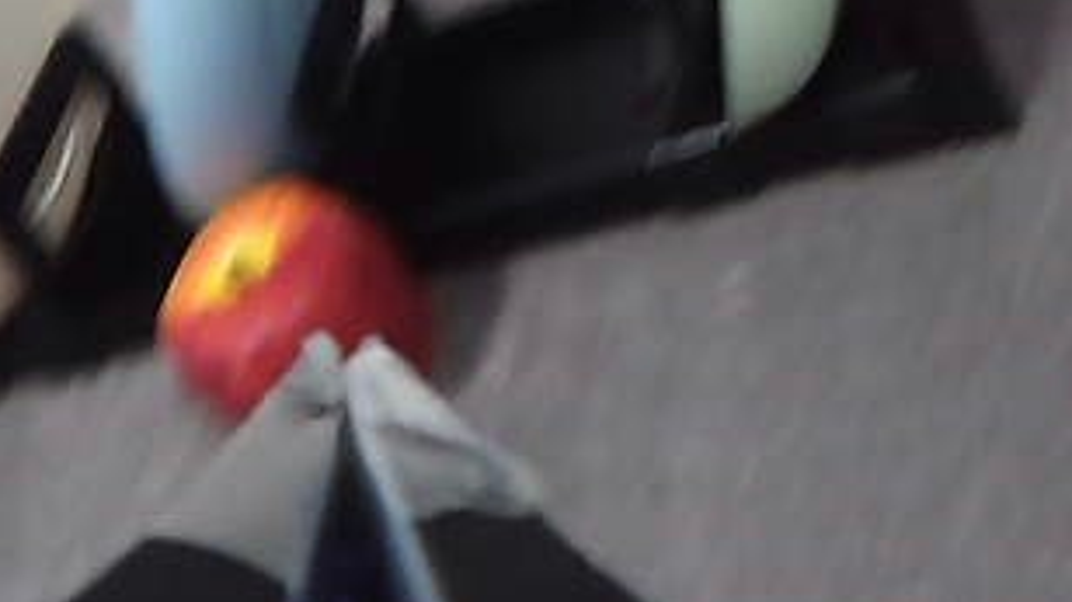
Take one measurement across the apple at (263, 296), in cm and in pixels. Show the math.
Physical size: about 6.9 cm
Endpoints: (157, 328), (401, 255)
Size in the image = sqrt((401 - 157)^2 + (328 - 255)^2) = 255 px
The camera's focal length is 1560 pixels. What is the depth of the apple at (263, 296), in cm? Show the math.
Depth = focal length * physical size / size in the image = 1560 * 6.9 / 255 = 42.2 cm
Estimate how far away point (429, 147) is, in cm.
52.2
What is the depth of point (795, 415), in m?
0.372
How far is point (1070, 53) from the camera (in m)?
0.409
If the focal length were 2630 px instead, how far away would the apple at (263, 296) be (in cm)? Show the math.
Depth = focal length * physical size / size in the image = 2630 * 6.9 / 255 = 71.2 cm
